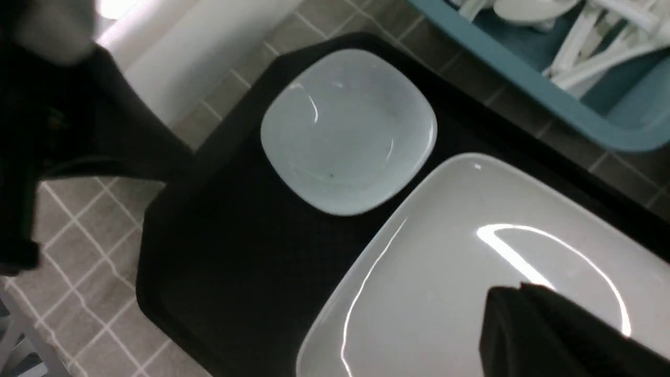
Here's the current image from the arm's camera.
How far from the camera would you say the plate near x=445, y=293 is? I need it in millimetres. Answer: 365
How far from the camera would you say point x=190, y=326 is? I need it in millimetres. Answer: 391
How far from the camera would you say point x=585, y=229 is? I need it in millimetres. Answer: 353
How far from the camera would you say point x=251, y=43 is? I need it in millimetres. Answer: 418
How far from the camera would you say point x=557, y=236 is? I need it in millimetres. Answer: 358
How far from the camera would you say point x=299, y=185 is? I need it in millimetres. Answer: 374
